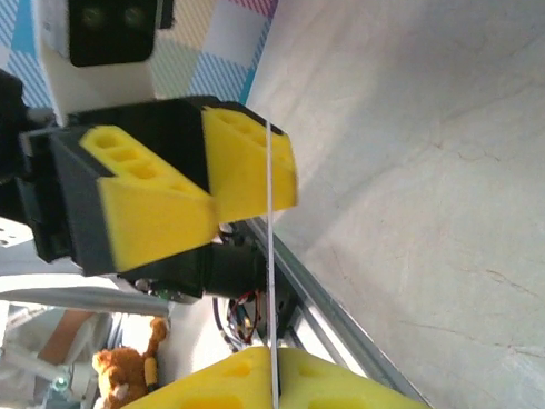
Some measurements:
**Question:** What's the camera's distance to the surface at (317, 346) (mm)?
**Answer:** About 386 mm.

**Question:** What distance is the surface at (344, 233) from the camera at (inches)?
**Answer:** About 15.2 in.

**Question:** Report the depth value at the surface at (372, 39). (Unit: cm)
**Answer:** About 41.1 cm.

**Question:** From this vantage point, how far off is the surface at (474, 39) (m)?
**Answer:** About 0.299 m.

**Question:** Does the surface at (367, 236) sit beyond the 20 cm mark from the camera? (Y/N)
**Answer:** Y.

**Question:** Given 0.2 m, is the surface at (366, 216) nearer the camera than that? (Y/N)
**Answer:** N.

